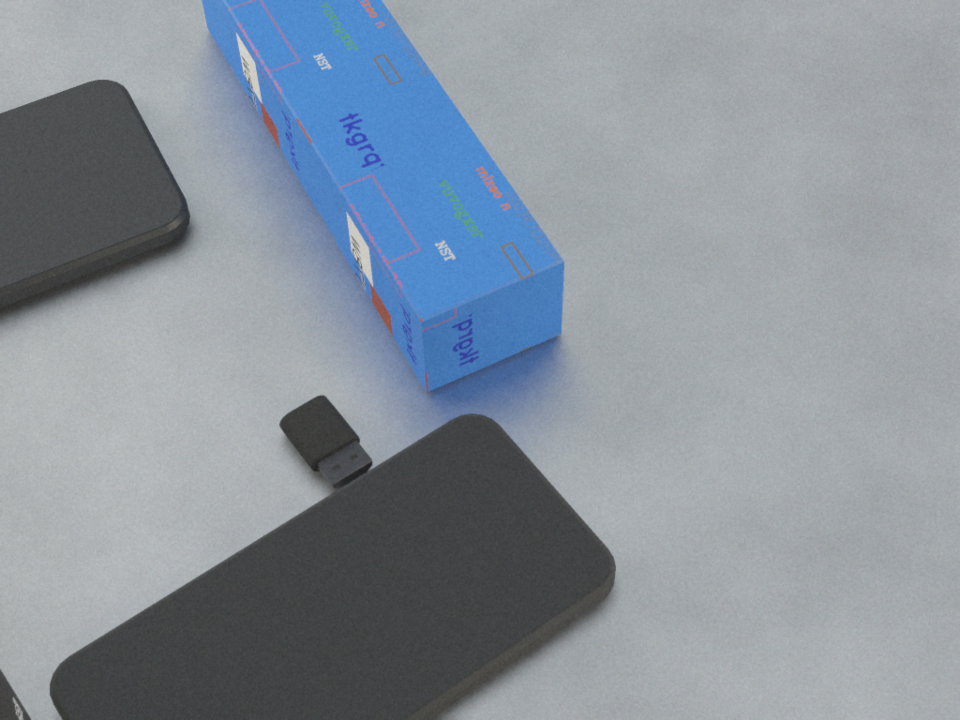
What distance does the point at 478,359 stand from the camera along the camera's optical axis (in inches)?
19.90

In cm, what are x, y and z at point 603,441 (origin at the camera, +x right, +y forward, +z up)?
(3.7, 49.5, -2.5)

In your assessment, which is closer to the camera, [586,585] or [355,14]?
[586,585]

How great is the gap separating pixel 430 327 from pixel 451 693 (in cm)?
10.7

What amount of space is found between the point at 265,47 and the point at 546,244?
0.124m

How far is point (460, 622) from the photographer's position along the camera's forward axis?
0.453 meters

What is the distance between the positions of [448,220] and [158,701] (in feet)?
0.539

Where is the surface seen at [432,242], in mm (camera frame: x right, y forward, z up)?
(-14, 491, 35)

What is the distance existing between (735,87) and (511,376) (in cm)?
14.7

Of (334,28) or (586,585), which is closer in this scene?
(586,585)

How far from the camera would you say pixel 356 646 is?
449 millimetres

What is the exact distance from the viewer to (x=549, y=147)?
564mm

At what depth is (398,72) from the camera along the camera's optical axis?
532 mm

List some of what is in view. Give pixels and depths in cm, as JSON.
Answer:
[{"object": "plug", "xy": [326, 442], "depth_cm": 48.7}]

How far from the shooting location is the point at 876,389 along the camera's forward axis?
0.505 m

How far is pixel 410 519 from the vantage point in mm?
472

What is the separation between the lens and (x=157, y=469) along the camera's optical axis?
0.492m

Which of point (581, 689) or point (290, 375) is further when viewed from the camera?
point (290, 375)
